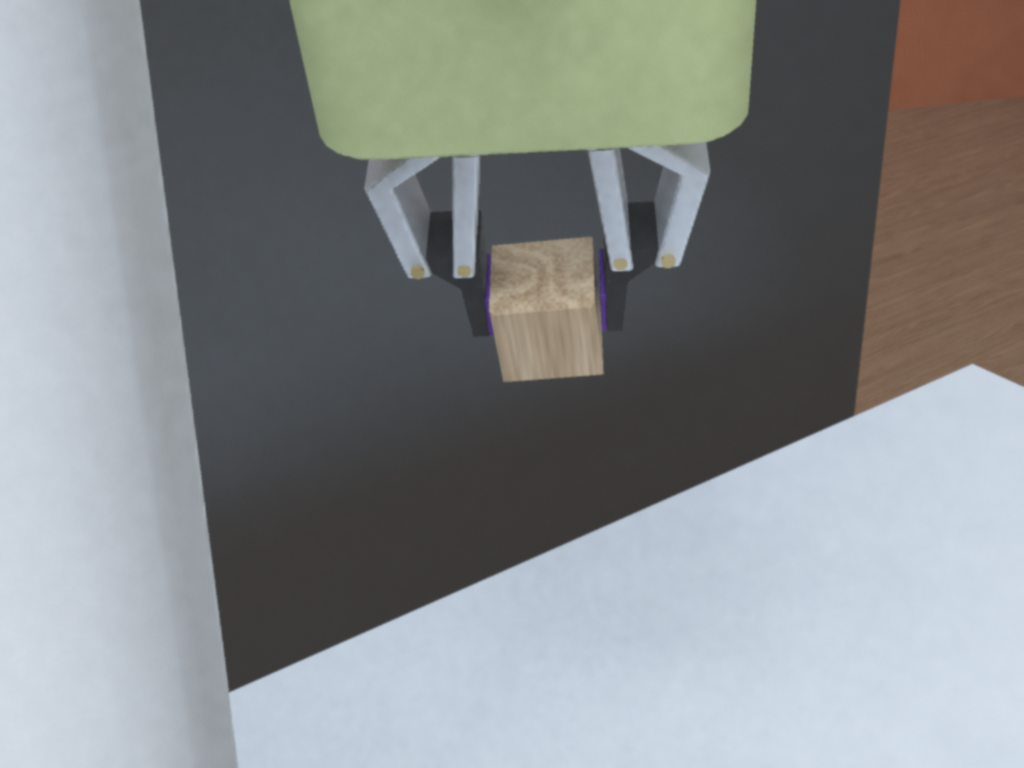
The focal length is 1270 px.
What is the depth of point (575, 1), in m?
0.323
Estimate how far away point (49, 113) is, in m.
0.122
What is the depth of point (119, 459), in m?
0.139
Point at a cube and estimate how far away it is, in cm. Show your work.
Location: (546, 309)
Edge pixels: (539, 242), (550, 377)
Apparent span = √((550 − 539)² + (377 − 242)²) = 135 px
True span ≈ 4.6 cm
Depth = focal length × true span ÷ apparent span = 1270 × 4.6 ÷ 135 = 43.3 cm
